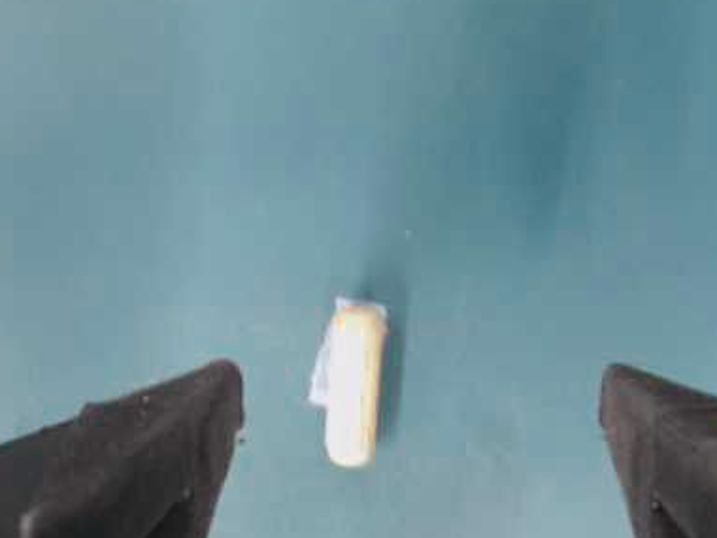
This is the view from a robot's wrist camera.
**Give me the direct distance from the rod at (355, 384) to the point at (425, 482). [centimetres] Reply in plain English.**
~2.5cm

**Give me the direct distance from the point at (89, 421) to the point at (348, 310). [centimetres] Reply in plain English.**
~9.0cm

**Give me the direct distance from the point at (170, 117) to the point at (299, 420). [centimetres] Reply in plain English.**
~5.7cm

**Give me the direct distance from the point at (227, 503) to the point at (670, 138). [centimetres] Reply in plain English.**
~10.2cm

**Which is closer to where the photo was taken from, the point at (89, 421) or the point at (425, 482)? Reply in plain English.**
The closer one is the point at (89, 421).

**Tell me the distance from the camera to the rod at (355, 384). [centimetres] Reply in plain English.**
Maybe 21.0cm.

